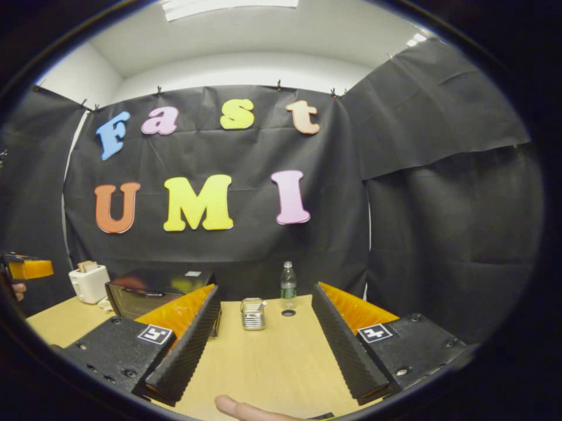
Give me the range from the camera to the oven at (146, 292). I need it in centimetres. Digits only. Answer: 38.6
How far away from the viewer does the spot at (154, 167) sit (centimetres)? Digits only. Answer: 80.7
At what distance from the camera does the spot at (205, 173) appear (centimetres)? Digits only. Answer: 87.3
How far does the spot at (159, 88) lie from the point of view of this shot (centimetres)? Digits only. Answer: 79.1
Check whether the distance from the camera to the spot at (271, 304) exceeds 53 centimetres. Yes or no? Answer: Yes.
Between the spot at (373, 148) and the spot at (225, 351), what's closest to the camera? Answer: spot at (225, 351)
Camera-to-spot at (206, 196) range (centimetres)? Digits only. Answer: 86.7
